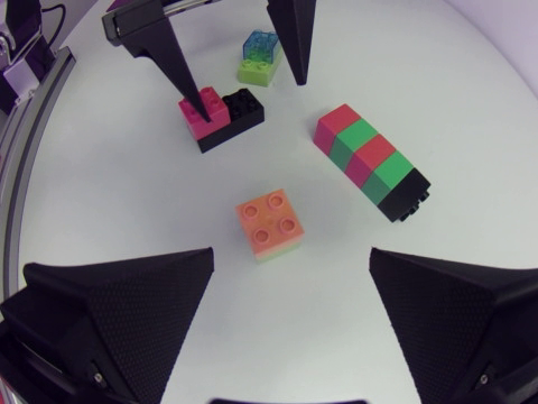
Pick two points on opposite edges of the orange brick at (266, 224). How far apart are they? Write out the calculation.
Actual size ≈ 3.1 cm
Edge pixels: (245, 234), (295, 212)
Size in pixels = √((295 - 245)² + (234 - 212)²) = 55 px
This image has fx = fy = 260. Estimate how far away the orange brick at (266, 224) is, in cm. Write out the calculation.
Distance from the camera = focal length × actual size / size in pixels = 260 × 3.1 / 55 = 14.7 cm
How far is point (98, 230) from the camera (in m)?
0.17
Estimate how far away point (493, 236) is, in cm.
19.2
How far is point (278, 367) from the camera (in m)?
0.14
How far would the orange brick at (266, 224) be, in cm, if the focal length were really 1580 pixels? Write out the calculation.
Distance from the camera = focal length × actual size / size in pixels = 1580 × 3.1 / 55 = 89.1 cm
